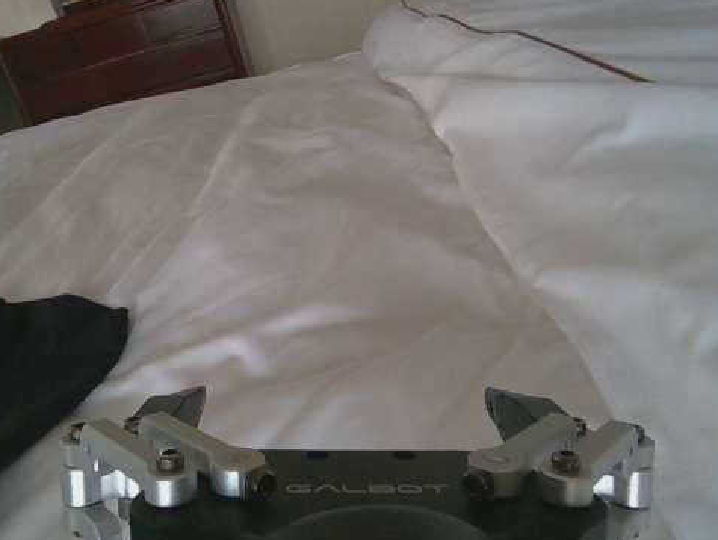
Camera-to-point at (121, 142) range? Answer in centimeters. Roughly is fine. Use a full sentence.
Relative to the camera, the point at (121, 142) sits at a depth of 100 centimetres.
Find which of the point at (570, 236) and the point at (334, 174) lies farther from the camera. Use a full sentence.
Seen from the camera, of the point at (570, 236) and the point at (334, 174) the further one is the point at (334, 174).
How far does the point at (121, 142) sit from the point at (23, 23)? Answer in centimeters. Roughly is fine. Use a full sentence.
The real-world distance between the point at (23, 23) and the point at (121, 142) is approximately 269 centimetres.
How much distance separates the camera from the point at (576, 372)? Answer in centimeters. Roughly is fine. Use a full sentence.
The point at (576, 372) has a depth from the camera of 31 centimetres.
What depth does the camera see the point at (560, 375) at? Answer in centimeters. Roughly is fine. Use a full sentence.
The depth of the point at (560, 375) is 31 centimetres.
how far away is the point at (23, 23) from the camera in this shot
Answer in centimeters. Roughly is fine. Use a full sentence.
The camera sees the point at (23, 23) at a depth of 302 centimetres.
What depth would a depth sensor at the camera report for the point at (552, 515)? Answer in centimeters. Roughly is fine. Use a full sentence.
The distance from the camera to the point at (552, 515) comes out to 12 centimetres.
How far is it from the point at (560, 375) over to the point at (570, 236)? Answer in centimeters. Roughly is fine. Use a full sentence.
The point at (570, 236) lies at a distance from the point at (560, 375) of about 10 centimetres.
